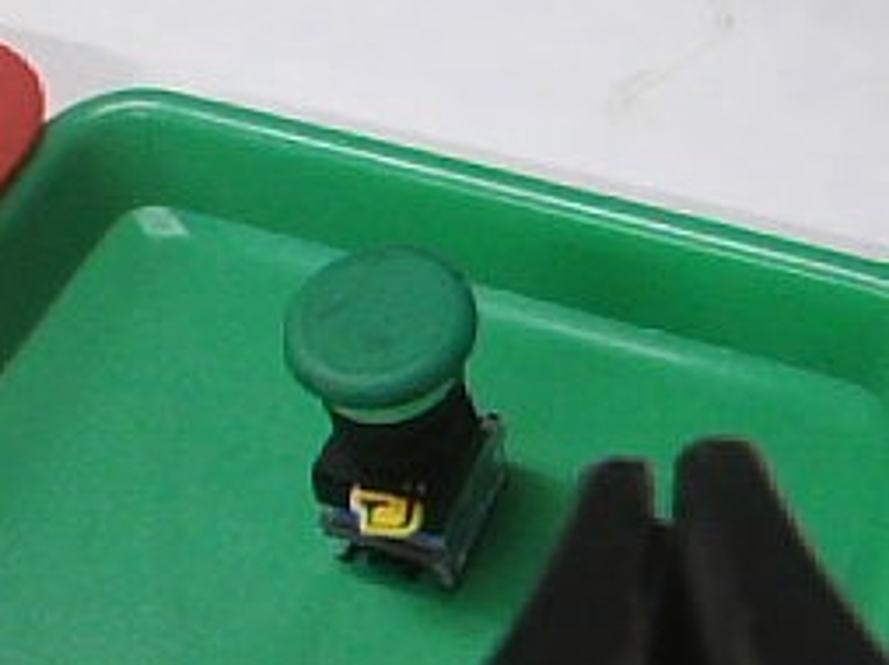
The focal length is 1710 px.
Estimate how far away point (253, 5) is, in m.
0.518
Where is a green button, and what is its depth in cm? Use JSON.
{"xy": [379, 330], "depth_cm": 33.4}
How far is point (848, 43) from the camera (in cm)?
50.1
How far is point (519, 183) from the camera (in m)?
0.430
